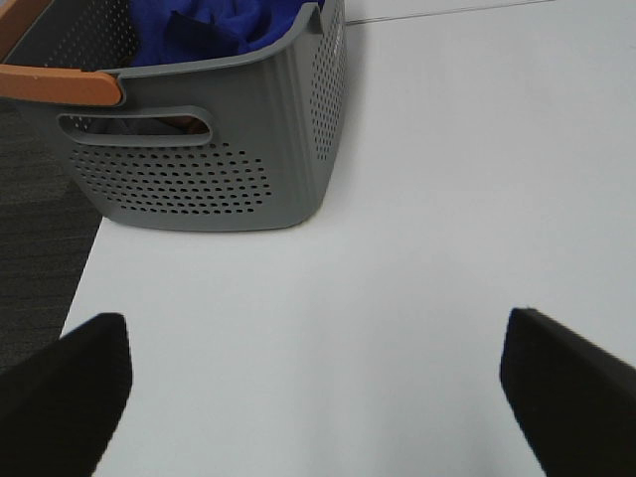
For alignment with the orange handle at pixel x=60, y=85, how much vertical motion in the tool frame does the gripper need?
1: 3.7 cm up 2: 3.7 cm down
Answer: 1
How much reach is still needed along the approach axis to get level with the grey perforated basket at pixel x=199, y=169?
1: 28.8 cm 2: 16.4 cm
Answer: 1
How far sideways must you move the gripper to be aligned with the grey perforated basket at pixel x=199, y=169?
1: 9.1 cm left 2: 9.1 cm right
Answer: 1
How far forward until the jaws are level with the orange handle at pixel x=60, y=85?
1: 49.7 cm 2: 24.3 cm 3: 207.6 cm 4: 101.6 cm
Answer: 2
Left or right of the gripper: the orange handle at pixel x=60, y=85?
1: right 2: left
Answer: 2
